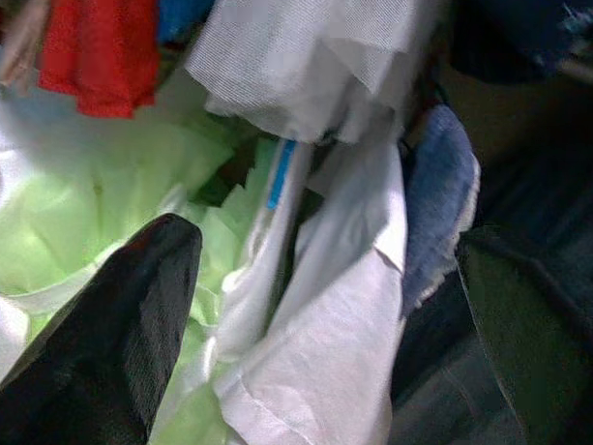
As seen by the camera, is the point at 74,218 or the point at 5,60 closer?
the point at 5,60

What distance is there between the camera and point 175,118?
385mm

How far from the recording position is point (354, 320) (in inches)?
8.57

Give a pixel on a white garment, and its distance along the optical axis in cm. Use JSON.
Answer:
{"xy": [318, 310], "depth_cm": 22.1}

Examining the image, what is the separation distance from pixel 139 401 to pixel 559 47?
17.8cm

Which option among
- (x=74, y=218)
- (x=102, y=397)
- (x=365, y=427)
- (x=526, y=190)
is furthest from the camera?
(x=526, y=190)

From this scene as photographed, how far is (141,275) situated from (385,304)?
167 mm

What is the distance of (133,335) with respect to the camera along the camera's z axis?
6.2 cm

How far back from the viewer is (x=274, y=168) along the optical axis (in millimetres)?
289

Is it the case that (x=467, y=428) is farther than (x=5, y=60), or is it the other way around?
(x=467, y=428)

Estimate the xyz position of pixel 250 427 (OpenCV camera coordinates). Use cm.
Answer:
(-3.0, 13.3, 25.2)

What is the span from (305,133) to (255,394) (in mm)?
166

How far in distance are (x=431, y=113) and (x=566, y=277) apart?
203 mm

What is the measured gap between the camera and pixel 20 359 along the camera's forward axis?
0.056 m

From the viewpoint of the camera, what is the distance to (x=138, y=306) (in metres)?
0.063

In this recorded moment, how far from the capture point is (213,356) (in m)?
0.304

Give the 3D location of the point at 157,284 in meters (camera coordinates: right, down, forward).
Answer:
(-0.025, 0.011, 0.071)

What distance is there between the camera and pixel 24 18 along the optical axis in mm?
197
